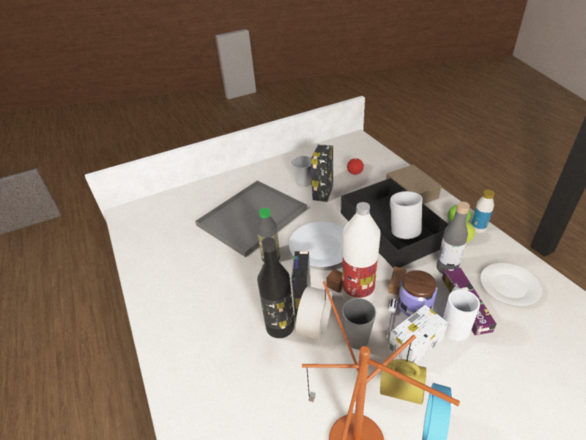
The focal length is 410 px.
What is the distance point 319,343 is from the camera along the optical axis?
1.031 metres

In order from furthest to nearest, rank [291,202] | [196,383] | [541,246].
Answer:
[541,246], [291,202], [196,383]

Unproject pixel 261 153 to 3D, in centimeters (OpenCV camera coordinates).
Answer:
(-12.7, -27.0, 168.4)

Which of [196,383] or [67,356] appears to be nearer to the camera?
[196,383]

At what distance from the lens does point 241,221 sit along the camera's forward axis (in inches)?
55.32

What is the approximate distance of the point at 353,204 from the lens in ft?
4.623

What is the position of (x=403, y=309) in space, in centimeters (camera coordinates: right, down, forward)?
(28.7, 23.0, 106.7)

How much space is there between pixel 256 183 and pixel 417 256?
2.151 ft

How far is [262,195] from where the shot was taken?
1512 mm

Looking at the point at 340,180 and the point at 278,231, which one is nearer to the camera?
the point at 278,231

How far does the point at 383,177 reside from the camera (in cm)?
155.8

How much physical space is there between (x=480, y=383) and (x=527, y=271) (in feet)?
1.276

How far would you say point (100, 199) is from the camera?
1.483 metres

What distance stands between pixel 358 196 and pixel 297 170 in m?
0.247

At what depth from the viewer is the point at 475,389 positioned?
3.010ft

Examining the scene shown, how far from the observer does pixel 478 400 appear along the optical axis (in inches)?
35.42

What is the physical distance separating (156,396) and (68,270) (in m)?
1.797

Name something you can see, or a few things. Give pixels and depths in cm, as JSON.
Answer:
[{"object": "plate", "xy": [319, 243], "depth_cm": 130.0}, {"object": "bottle", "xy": [483, 211], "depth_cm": 124.3}, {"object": "block", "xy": [335, 280], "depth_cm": 113.2}]
